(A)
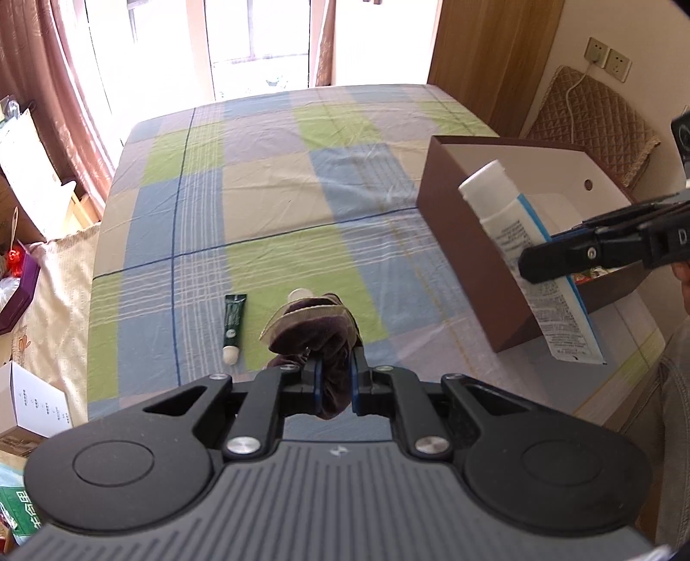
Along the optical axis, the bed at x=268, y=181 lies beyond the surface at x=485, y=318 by 0.14 m.
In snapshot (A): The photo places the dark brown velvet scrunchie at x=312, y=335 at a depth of 0.12 m.
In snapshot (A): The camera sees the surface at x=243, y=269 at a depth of 0.37 m.
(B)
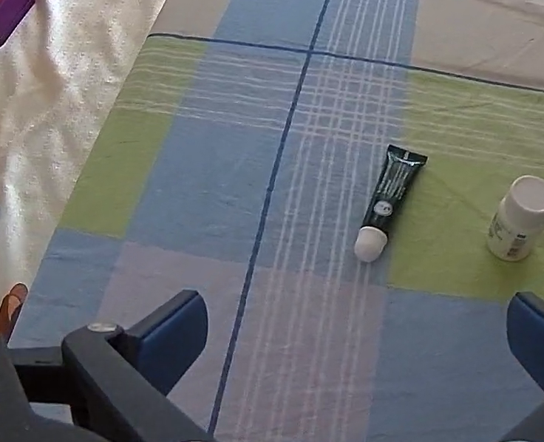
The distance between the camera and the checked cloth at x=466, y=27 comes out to 0.39 m.
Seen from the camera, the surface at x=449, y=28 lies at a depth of 0.39 m.
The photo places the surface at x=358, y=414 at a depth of 0.25 m.
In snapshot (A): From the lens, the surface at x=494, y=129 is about 0.97 m away.
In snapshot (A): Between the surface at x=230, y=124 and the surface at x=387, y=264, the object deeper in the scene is the surface at x=230, y=124.
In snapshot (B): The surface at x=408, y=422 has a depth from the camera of 0.25 m.
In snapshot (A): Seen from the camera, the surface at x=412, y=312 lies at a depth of 0.35 m.
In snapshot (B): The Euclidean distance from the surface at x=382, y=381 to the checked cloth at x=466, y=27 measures 0.28 m.
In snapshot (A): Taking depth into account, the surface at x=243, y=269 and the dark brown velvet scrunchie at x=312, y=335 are 0.27 m apart.
